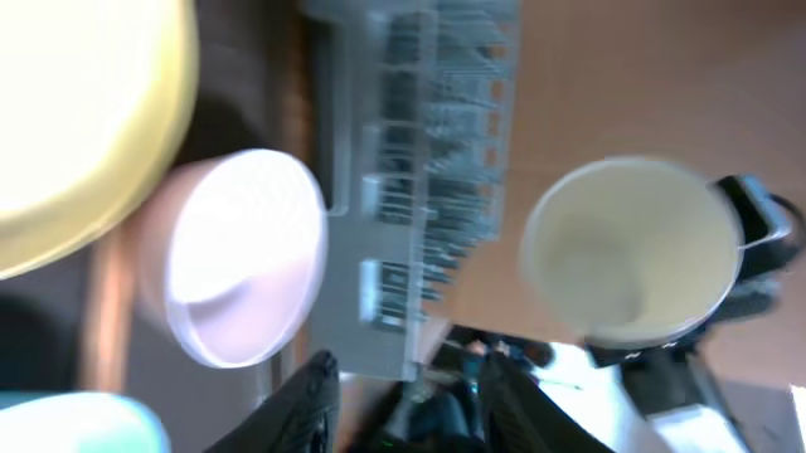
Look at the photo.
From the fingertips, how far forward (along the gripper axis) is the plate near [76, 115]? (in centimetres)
Something like 10.0cm.
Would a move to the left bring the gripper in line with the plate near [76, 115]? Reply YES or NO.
YES
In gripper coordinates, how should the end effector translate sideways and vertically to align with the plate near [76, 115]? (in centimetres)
The gripper should go 13.6cm left and 4.0cm up.
